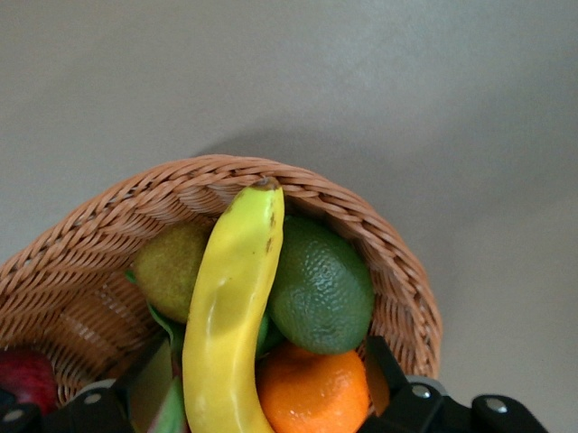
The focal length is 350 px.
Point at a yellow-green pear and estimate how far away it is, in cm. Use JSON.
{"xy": [172, 271], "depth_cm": 19.8}
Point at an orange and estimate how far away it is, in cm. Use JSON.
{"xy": [316, 391], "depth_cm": 20.4}
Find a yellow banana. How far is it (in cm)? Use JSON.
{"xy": [229, 316], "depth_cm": 17.0}
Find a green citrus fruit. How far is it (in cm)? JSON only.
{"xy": [320, 284], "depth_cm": 18.8}
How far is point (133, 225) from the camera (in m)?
0.202
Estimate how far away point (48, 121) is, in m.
0.238
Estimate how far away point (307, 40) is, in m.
0.229
